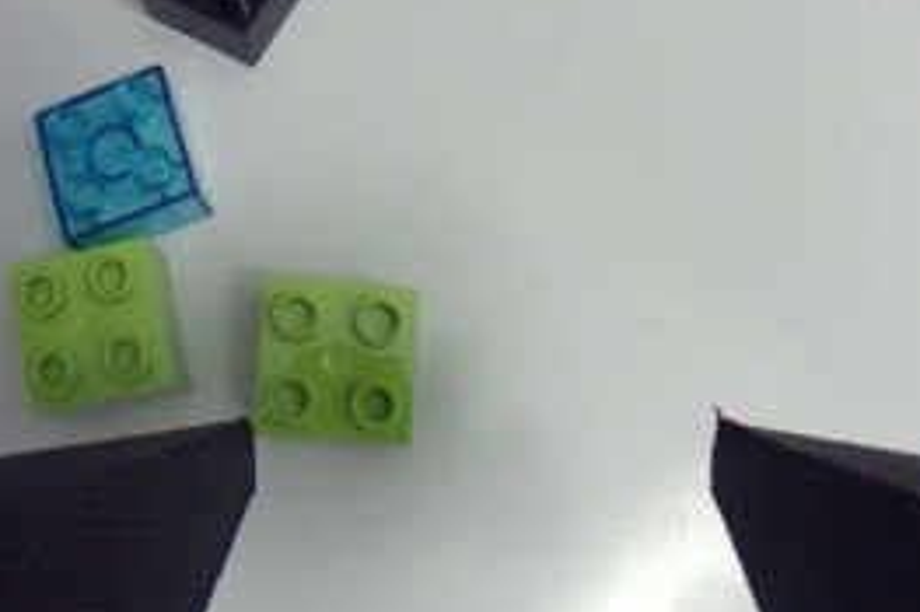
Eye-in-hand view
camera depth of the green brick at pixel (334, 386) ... 0.150 m
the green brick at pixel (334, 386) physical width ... 0.030 m
